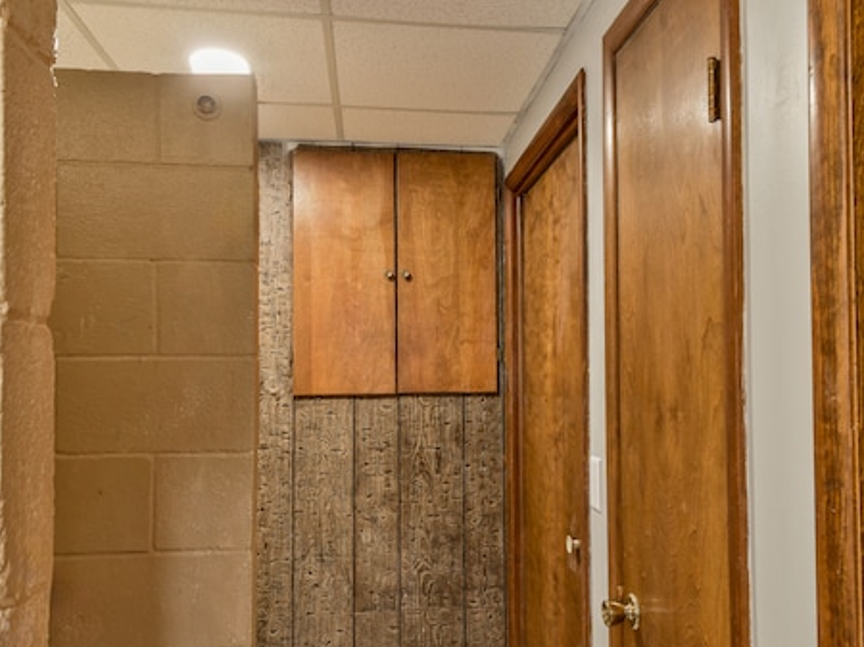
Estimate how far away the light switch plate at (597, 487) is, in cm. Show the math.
Edges: (595, 455), (597, 512)
Actual span ≈ 13.8 cm
Span in pixels = √((597 - 595)² + (512 - 455)²) = 57 px
Focal length ≈ 720 px
Distance from the camera = focal length · actual span / span in pixels = 720 · 13.8 / 57 = 174.3 cm
